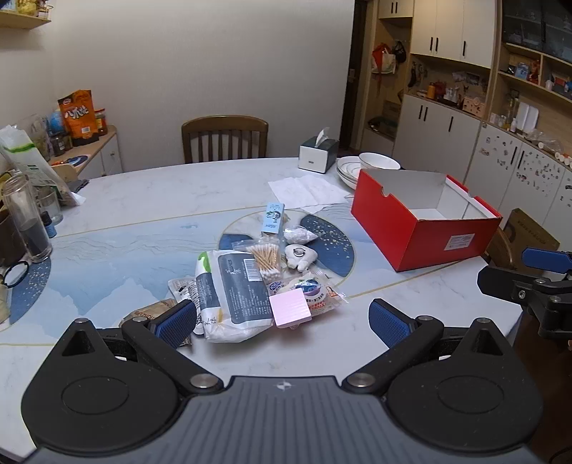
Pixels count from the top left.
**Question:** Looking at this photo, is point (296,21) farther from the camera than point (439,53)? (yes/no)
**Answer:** no

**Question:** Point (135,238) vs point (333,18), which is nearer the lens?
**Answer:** point (135,238)

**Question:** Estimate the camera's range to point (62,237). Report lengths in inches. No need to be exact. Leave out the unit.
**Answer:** 18

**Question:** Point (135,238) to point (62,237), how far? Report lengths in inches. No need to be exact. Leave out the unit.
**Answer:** 8

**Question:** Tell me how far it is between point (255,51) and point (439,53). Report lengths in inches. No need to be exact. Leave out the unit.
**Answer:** 72

